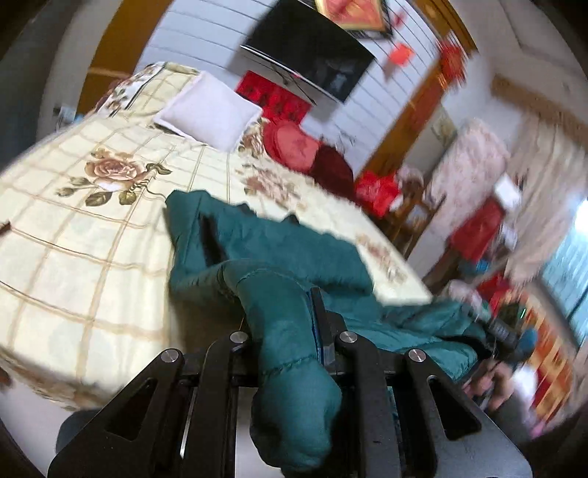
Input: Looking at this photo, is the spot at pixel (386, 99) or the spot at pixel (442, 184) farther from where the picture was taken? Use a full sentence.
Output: Given the spot at pixel (386, 99) and the spot at pixel (442, 184), the farther one from the lens is the spot at pixel (442, 184).
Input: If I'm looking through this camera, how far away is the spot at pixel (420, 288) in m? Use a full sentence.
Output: The spot at pixel (420, 288) is at a depth of 0.828 m.
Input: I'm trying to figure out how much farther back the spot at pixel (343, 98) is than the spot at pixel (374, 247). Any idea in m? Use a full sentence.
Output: Relative to the spot at pixel (374, 247), the spot at pixel (343, 98) is further back by 0.283 m.
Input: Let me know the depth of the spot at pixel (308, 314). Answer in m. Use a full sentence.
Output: Looking through the camera, the spot at pixel (308, 314) is about 0.094 m away.
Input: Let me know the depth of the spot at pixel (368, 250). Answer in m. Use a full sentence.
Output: In camera coordinates, the spot at pixel (368, 250) has a depth of 0.816 m.
